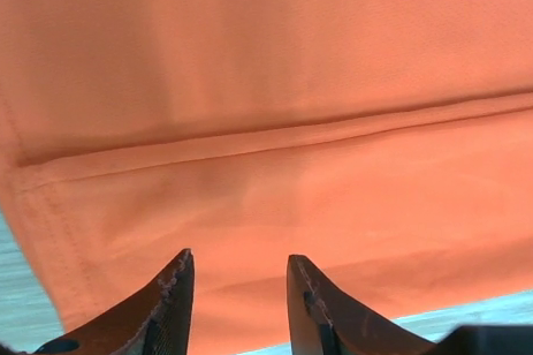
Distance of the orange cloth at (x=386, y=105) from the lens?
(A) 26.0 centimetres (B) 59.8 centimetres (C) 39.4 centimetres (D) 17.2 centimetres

D

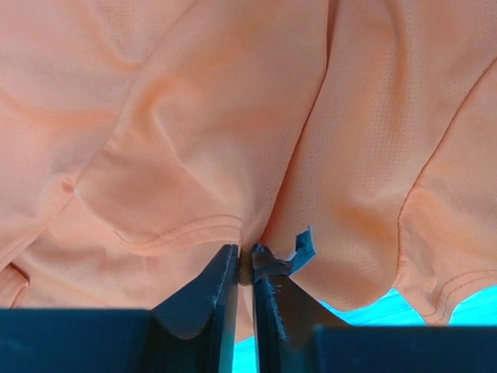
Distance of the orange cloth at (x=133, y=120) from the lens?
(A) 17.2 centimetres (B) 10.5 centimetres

A

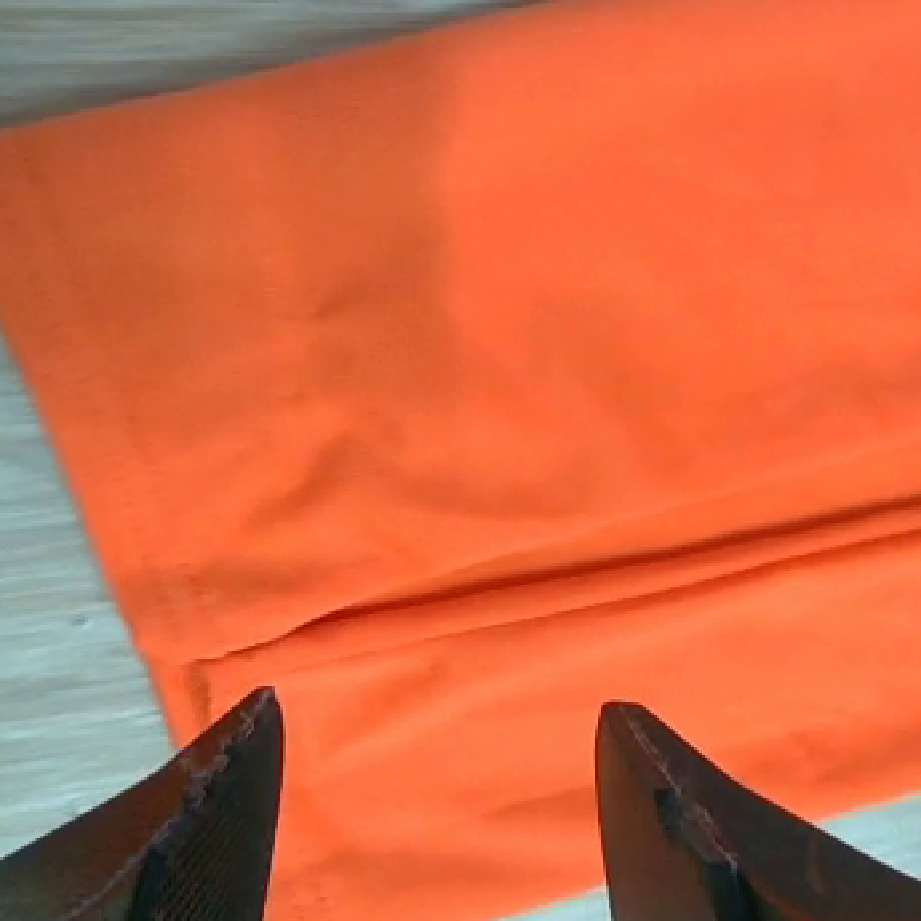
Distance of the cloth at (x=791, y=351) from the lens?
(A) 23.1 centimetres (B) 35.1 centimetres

A

